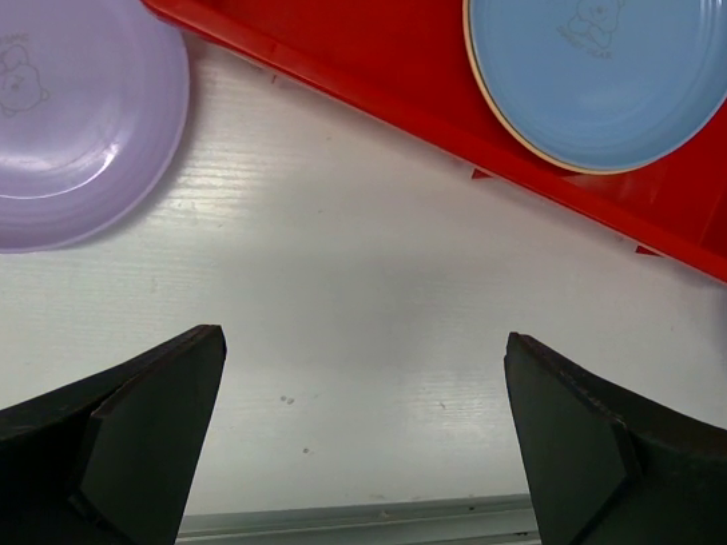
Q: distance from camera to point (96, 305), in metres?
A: Depth: 0.333 metres.
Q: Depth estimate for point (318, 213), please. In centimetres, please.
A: 35.1 centimetres.
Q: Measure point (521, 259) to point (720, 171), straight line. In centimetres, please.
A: Looks like 17.9 centimetres.
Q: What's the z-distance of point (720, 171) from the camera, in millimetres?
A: 399 millimetres from the camera.
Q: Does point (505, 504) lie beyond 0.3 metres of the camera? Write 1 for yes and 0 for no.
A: 1
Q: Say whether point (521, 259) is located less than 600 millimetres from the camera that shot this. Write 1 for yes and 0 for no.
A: 1
